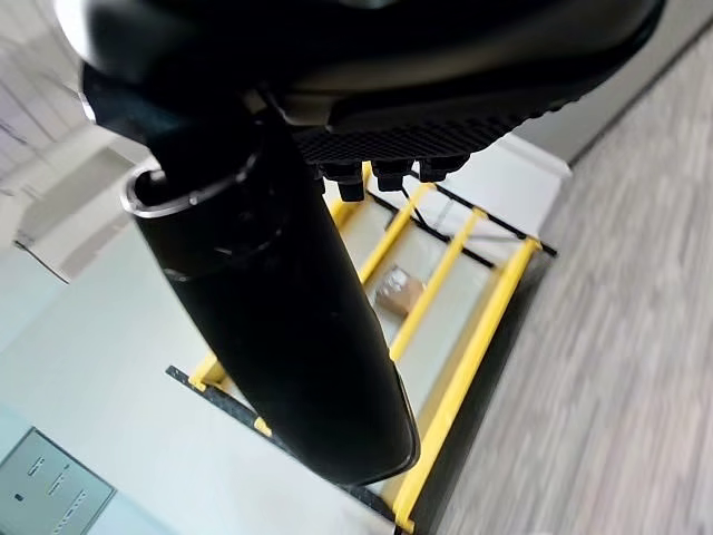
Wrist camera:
**Estimate the distance between the camera and the spot at pixel 50,440. Tell me briefly.**
71 in.

**Estimate the distance between the camera and the spot at pixel 38,144. Tell me briefly.**
72 in.

**Estimate the distance between the camera and the spot at pixel 447,161. Tell me briefly.**
5 in.

**Estimate the distance between the camera and the spot at pixel 213,381. Tell me briefly.**
62 in.

**Estimate the distance between the camera and the spot at pixel 319,438. Tell me briefly.**
4 in.

